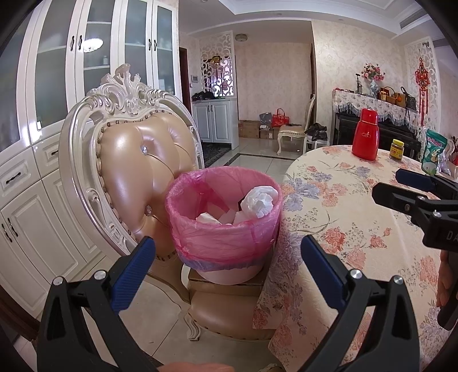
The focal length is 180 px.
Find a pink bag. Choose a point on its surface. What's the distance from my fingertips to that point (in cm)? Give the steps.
Where the fingertips would meet: pixel (228, 234), depth ≈ 13.1 cm
Pink bag: pixel (205, 247), depth ≈ 28.6 cm
Forward = object depth - fingertip depth = 28.6 - 13.1 = 15.5 cm
Right of the fingertips ≈ -3.8 cm
Down from the fingertips ≈ 6.5 cm
Distance = √(forward² + right² + down²) = √(15.5² + (-3.8)² + 6.5²) = 17.2 cm
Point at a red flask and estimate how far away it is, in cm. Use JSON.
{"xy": [365, 147], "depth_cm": 60.6}
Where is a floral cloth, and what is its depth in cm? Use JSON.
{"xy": [326, 187], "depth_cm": 42.8}
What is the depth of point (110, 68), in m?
0.85
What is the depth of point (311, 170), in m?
0.53
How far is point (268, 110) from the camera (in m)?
3.85
